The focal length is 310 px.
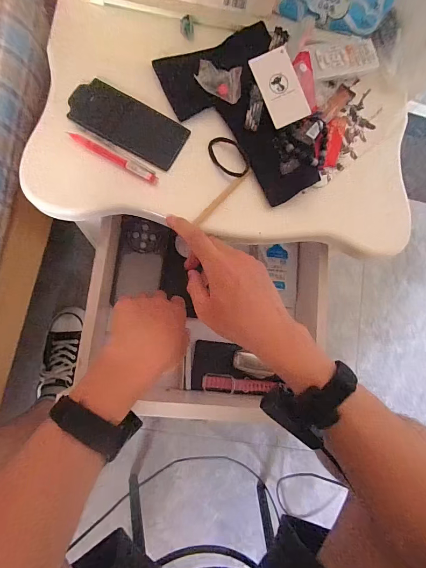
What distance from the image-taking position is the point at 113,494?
2.402 ft

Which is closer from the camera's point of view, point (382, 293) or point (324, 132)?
point (324, 132)

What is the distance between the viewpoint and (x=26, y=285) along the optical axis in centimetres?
55.3

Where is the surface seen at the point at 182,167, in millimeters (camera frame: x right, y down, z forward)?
(-39, -150, 398)

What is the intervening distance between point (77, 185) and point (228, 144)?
7.75 inches

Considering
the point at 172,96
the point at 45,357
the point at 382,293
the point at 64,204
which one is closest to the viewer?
the point at 64,204

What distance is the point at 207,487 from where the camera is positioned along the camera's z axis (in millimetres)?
794

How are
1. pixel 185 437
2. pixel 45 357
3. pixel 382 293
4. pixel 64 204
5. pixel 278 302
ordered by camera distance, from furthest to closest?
1. pixel 382 293
2. pixel 185 437
3. pixel 45 357
4. pixel 64 204
5. pixel 278 302

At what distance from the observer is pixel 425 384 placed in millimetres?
934

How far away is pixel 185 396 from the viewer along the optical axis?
1.581 ft

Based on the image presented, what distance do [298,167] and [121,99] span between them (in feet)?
0.790

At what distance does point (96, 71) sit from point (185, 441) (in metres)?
0.796

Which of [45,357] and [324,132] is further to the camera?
[45,357]

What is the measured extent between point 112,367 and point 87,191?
0.721ft

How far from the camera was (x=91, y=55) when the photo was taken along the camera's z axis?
39.6cm

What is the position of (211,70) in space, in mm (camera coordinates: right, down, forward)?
(-2, -272, 396)

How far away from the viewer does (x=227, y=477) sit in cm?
80.2

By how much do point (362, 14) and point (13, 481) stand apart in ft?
2.213

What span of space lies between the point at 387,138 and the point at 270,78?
20.1 cm

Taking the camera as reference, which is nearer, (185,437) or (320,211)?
(320,211)

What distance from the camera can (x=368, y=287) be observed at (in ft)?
3.132

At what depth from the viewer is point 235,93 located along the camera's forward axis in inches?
15.51

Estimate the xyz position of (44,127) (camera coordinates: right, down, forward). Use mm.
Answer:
(-202, -188, 373)
